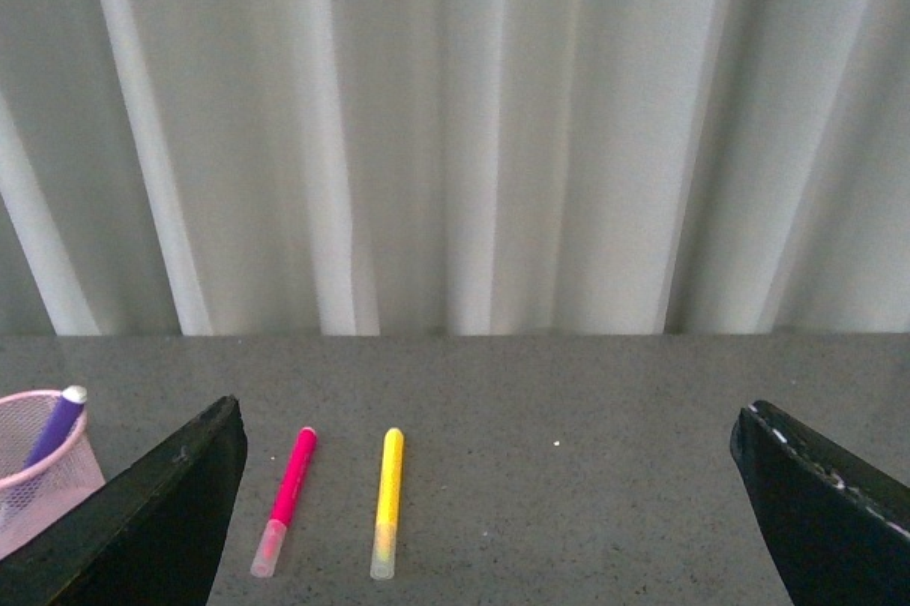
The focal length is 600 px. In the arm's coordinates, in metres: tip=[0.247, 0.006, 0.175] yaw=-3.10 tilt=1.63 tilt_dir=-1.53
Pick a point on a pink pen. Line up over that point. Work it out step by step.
Pink pen: pixel (269, 549)
Where the gripper would land: below the picture
Gap right in the picture ≈ -0.127 m
Gap up in the picture ≈ 0.201 m
Picture right, in the arm's axes = (cos(yaw), sin(yaw)) = (cos(-3.10), sin(-3.10)) = (-0.999, -0.042)
Picture up, in the arm's axes = (-sin(yaw), cos(yaw)) = (0.042, -0.999)
Move = gap right × picture right + gap up × picture up = -0.127 × (-0.999, -0.042) + 0.201 × (0.042, -0.999) = (0.135, -0.195) m
Goal = tip + move = (0.247, 0.006) + (0.135, -0.195) = (0.382, -0.189) m
Length of the move = √(0.135² + (-0.195)²) = 0.237 m
Already lined up (within 0.02 m)? 0.237 ≥ 0.02, so no
